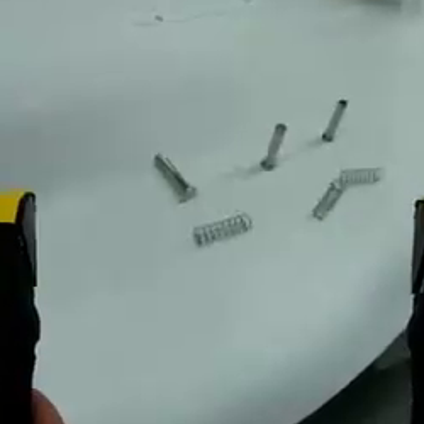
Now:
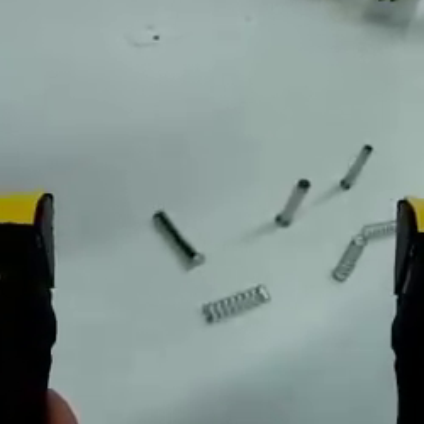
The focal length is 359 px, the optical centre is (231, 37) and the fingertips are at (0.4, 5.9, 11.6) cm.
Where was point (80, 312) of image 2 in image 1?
[85, 234]
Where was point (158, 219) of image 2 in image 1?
[157, 160]
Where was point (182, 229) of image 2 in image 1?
[178, 167]
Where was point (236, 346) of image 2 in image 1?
[221, 267]
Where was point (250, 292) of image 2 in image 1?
[234, 219]
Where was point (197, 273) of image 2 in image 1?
[190, 204]
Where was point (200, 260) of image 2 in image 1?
[193, 193]
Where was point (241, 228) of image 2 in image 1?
[230, 167]
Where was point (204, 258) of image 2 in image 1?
[196, 192]
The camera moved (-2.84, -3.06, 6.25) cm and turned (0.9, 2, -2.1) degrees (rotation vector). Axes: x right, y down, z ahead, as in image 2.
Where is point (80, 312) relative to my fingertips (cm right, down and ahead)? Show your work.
Match in image 1: (85, 234)
Lens distortion: too large to triangulate
Depth by eye ≈ 18.7 cm
Right of the camera ≈ -11.0 cm
Down from the camera ≈ 20.0 cm
From the fingertips = (right, down, depth) - fingertips = (-11.0, 20.0, 18.7) - (0.4, 5.9, 11.6) = (-11.4, 14.1, 7.1) cm
Would closing now pinch that exact spot? no
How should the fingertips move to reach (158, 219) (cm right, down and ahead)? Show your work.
Match in image 1: (157, 160)
Lens distortion: too large to triangulate
Depth by eye ≈ 27.8 cm
Right of the camera ≈ -6.3 cm
Down from the camera ≈ 15.7 cm
From the fingertips = (right, down, depth) - fingertips = (-6.3, 15.7, 27.8) - (0.4, 5.9, 11.6) = (-6.7, 9.8, 16.2) cm
Would closing now pinch that exact spot? no
